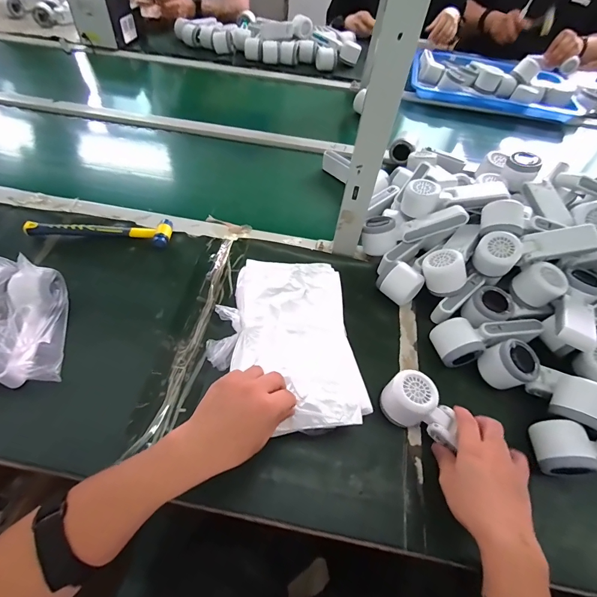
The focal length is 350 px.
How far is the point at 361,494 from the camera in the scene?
0.412m

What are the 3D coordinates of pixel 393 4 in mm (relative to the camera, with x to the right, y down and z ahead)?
(92, -286, 339)

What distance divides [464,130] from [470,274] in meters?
0.720

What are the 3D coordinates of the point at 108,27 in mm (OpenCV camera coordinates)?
(-567, -805, 1012)

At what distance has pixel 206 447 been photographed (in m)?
0.323

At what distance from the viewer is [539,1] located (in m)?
1.259

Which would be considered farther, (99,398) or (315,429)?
(99,398)

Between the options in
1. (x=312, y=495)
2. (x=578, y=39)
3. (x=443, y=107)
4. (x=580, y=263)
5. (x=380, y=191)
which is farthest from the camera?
(x=578, y=39)

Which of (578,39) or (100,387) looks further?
(578,39)

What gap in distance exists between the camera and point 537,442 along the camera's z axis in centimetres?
44.3

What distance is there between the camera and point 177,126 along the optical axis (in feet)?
2.870

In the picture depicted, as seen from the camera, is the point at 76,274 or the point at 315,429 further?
the point at 76,274

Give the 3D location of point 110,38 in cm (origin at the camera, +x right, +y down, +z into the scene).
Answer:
(-57.0, -78.5, 102.8)

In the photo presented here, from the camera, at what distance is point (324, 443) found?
1.432ft

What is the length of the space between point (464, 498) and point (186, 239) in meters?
0.549

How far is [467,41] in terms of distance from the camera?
1.406m

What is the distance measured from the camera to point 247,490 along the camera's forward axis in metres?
0.413

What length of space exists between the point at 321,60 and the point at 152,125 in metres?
0.565

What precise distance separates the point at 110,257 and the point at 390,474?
54.7cm

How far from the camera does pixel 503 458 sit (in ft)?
1.273

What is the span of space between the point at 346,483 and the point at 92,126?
200.4 centimetres

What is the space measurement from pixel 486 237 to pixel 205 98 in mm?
1293

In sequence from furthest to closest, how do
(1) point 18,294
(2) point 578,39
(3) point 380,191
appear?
(2) point 578,39 → (3) point 380,191 → (1) point 18,294
